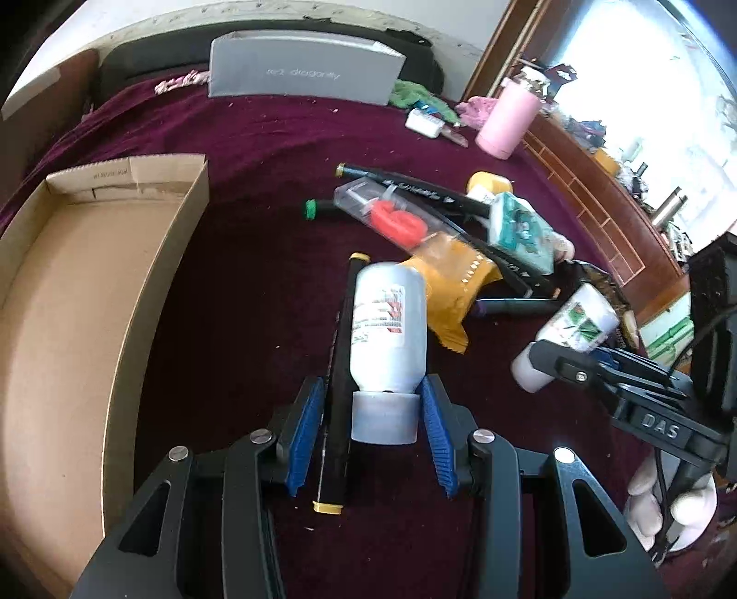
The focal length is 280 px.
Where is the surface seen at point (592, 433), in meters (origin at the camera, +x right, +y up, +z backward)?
(0.193, -0.106, -0.171)

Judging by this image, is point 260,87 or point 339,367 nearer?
point 339,367

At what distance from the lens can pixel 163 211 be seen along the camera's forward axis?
0.160 m

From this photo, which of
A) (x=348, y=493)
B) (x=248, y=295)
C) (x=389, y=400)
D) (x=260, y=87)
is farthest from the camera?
(x=260, y=87)

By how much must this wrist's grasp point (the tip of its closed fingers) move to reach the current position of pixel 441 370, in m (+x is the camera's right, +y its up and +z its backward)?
(0.044, -0.001, -0.034)

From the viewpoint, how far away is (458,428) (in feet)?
0.258

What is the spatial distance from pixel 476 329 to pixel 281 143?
9.89 inches

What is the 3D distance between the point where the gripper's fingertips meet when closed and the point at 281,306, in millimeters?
68

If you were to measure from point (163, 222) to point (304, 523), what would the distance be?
0.208m

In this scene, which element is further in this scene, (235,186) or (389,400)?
(235,186)

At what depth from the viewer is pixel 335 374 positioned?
11.5 centimetres

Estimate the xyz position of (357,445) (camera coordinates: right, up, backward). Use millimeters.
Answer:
(-6, -67, -130)

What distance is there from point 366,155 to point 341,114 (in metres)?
0.111

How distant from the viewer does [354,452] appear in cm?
12.7

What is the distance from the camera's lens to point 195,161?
0.469 feet

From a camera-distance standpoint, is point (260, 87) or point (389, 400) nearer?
point (389, 400)

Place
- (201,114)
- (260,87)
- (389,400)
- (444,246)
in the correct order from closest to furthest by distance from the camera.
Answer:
(389,400) < (444,246) < (201,114) < (260,87)

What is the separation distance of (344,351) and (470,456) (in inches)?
2.70

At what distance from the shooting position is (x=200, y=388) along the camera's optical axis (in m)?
0.120

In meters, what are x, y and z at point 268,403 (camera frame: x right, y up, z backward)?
(-0.050, -0.045, -0.128)

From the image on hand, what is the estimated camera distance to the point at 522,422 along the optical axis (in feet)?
0.527

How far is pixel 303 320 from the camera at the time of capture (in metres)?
0.156

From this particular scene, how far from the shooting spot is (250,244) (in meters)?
0.171

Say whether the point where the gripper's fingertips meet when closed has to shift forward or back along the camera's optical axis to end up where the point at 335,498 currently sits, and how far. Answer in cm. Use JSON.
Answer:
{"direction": "back", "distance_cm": 3.4}

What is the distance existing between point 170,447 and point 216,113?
14.14 inches

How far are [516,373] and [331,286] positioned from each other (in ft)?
0.418

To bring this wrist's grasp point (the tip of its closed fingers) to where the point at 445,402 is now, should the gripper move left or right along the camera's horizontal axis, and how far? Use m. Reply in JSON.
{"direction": "right", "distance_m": 0.027}
